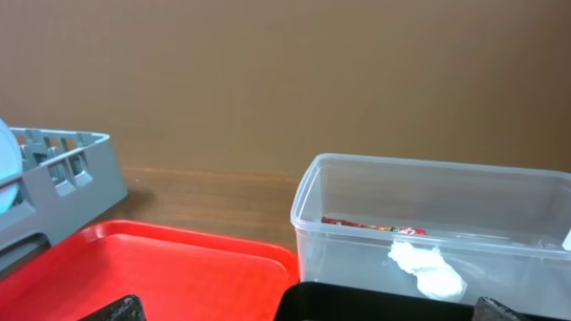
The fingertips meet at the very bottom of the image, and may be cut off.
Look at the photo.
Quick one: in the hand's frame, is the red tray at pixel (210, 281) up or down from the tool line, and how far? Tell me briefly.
Shift 0.178 metres down.
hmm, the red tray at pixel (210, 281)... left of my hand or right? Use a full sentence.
Horizontally, the red tray at pixel (210, 281) is offset from the gripper to the left.
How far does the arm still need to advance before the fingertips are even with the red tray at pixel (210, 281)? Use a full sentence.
Along the tool axis, the red tray at pixel (210, 281) sits beyond the tool tip by 0.225 metres.
